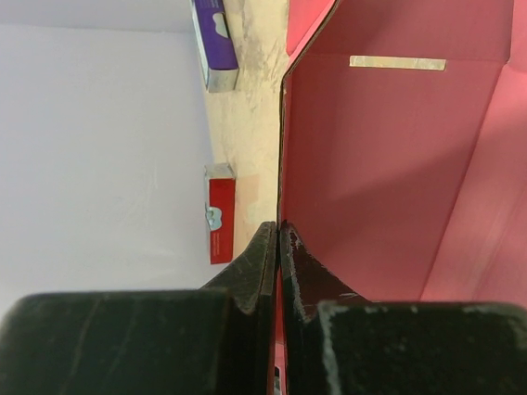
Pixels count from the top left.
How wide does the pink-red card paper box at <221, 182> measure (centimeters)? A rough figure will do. It's about 5 cm across.
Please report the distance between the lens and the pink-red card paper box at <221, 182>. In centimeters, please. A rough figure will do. Approximately 57 cm.
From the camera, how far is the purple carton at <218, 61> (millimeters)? Around 483 mm.
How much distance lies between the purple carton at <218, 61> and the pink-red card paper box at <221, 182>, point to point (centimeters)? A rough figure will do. ~18 cm
